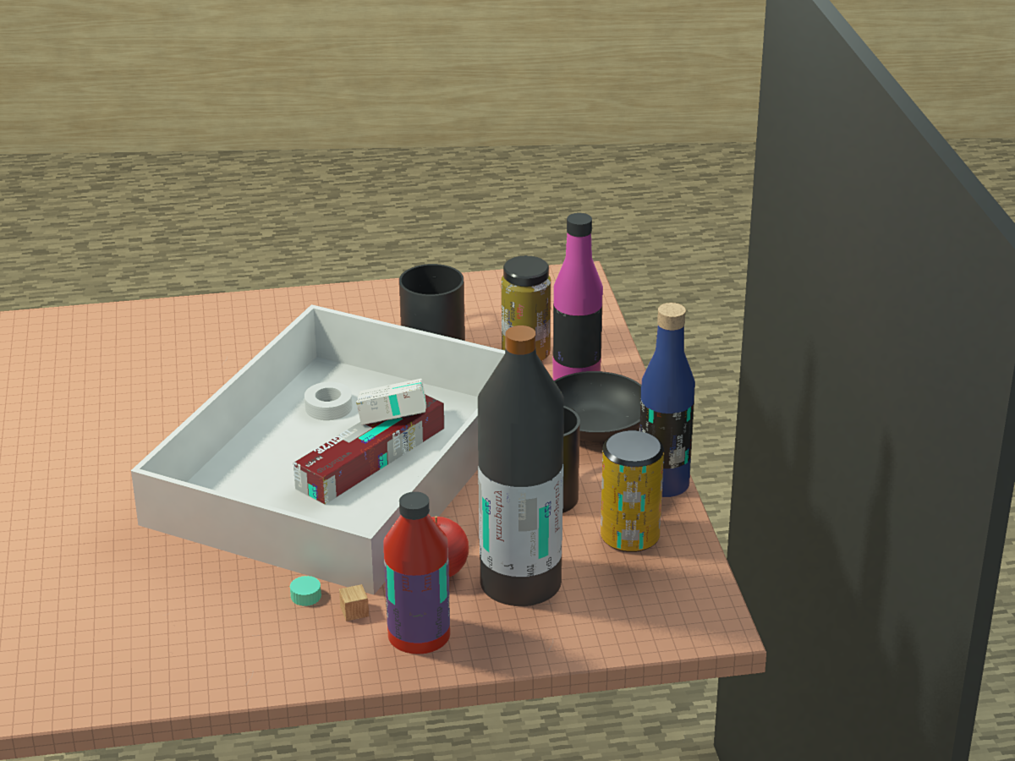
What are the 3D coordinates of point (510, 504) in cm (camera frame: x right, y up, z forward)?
(0.3, -12.7, 197.4)

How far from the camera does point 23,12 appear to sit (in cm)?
495.1

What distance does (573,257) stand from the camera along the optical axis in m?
2.305

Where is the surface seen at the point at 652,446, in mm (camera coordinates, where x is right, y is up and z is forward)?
(156, -71, 2081)

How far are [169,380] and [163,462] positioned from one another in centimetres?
26.9

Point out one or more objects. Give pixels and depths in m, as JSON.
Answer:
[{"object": "bottle", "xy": [670, 399], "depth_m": 2.137}, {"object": "box", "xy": [364, 451], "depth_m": 2.217}]

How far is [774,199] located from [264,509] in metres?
0.884

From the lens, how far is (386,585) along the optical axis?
1.956 m

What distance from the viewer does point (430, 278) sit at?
246.4 centimetres

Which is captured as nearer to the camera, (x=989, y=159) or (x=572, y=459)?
(x=572, y=459)

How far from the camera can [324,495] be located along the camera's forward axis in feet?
7.175

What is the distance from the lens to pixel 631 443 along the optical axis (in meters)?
2.085

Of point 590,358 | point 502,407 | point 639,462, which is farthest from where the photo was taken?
point 590,358

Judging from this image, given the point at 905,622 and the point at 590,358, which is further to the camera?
the point at 590,358

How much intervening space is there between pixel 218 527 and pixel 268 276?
2523mm

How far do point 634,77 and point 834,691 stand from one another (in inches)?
112.43

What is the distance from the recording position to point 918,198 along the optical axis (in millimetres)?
2039

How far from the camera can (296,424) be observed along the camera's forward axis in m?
2.335
